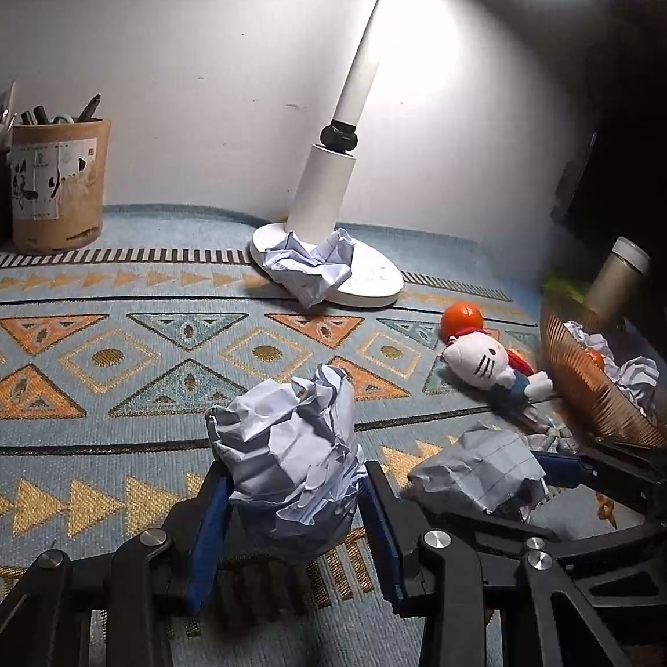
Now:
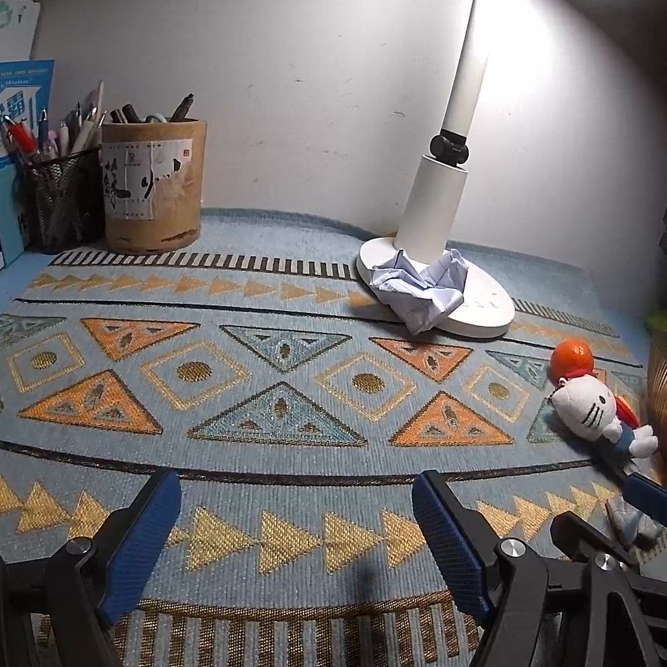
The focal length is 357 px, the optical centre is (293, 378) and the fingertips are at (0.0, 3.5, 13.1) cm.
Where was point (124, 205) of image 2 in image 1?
[32, 206]
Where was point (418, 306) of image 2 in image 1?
[308, 282]
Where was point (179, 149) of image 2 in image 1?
[84, 148]
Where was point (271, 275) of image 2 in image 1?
[171, 264]
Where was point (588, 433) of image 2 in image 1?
[482, 382]
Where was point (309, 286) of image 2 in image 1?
[206, 272]
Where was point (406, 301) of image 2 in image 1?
[297, 278]
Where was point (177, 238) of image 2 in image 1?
[81, 236]
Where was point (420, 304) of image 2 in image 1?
[310, 279]
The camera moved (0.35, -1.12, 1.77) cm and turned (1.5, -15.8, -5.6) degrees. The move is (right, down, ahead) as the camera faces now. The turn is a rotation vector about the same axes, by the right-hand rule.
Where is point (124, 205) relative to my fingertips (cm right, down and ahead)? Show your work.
Match in image 1: (32, 206)
Lens distortion: too large to triangulate
Estimated depth ≈ 25.2 cm
Right of the camera ≈ -14.3 cm
Down from the camera ≈ -14.7 cm
From the fingertips = (right, down, depth) - fingertips = (-14.3, -14.7, 25.2) - (0.0, 3.5, 13.1) = (-14.3, -18.2, 12.1) cm
Between the fingers? no
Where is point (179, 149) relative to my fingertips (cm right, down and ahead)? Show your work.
Match in image 1: (84, 148)
Lens distortion: too large to triangulate
Estimated depth ≈ 23.4 cm
Right of the camera ≈ -9.2 cm
Down from the camera ≈ -18.5 cm
From the fingertips = (right, down, depth) - fingertips = (-9.2, -18.5, 23.4) - (0.0, 3.5, 13.1) = (-9.2, -22.0, 10.3) cm
Between the fingers? no
